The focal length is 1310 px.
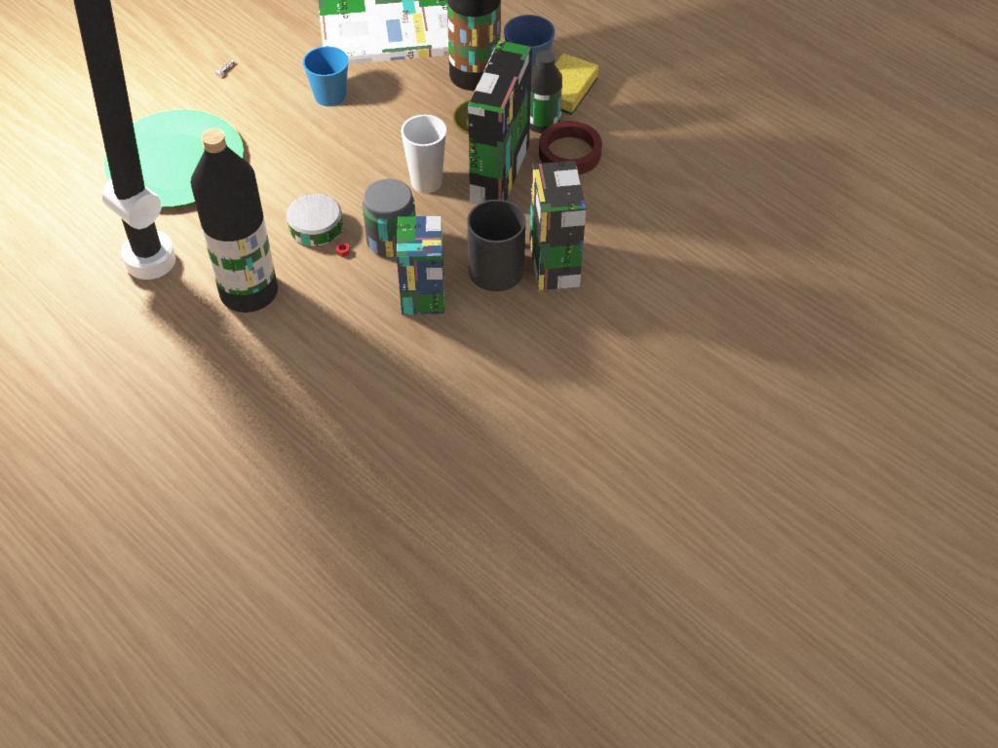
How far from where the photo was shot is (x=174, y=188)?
2089 mm

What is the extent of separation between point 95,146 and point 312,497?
0.786 m

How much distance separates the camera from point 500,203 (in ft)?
6.343

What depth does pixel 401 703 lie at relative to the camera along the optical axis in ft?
5.188

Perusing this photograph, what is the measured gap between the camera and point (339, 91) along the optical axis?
86.11 inches

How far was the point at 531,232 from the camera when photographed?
198.3 centimetres

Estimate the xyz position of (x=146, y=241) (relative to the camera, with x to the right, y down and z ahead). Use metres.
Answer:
(-0.519, -0.196, 1.934)

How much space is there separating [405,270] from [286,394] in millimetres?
244

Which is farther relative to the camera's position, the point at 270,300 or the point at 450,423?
the point at 270,300

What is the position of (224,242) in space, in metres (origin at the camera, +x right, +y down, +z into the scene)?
(-0.380, -0.183, 1.820)

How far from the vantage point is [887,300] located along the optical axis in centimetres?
196.1

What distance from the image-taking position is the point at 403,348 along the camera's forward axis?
1.904 meters

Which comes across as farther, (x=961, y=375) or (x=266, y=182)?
(x=266, y=182)

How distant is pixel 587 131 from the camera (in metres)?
2.142

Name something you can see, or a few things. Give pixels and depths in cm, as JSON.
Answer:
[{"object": "book", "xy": [385, 28], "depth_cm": 230.4}, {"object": "sponge", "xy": [575, 81], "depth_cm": 220.5}]

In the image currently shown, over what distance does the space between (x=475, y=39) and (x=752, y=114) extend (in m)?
0.481

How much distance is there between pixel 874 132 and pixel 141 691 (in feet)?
4.726
